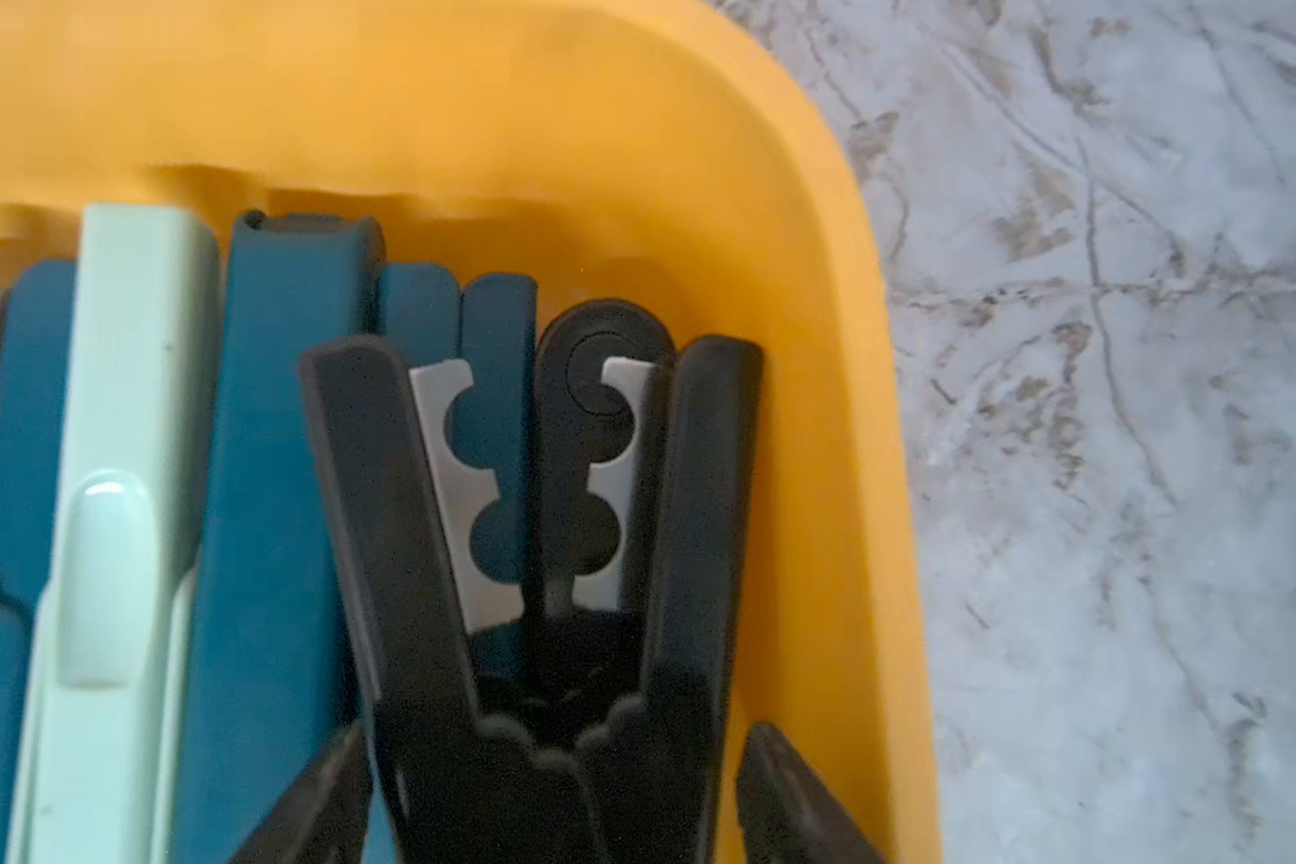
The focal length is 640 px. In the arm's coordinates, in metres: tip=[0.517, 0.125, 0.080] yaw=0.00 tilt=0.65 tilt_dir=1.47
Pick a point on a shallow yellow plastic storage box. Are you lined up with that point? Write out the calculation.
Shallow yellow plastic storage box: pixel (250, 51)
Spot straight below the gripper: (561, 761)
Offset right in the image: about -0.051 m
Offset up in the image: about 0.102 m
Image right, in the arm's axes = (cos(yaw), sin(yaw)) = (cos(0.00), sin(0.00)) = (1.000, 0.000)
Image up, in the arm's axes = (-sin(yaw), cos(yaw)) = (0.000, 1.000)
Move = offset right * image right + offset up * image up = -0.051 * (1.000, 0.000) + 0.102 * (0.000, 1.000) = (-0.051, 0.102) m
New position = tip + move = (0.517, 0.125) + (-0.051, 0.102) = (0.466, 0.227) m
Distance to move = sqrt((-0.051)^2 + 0.102^2) = 0.114 m
Lined up (within 0.02 m)? 0.114 >= 0.02, so no
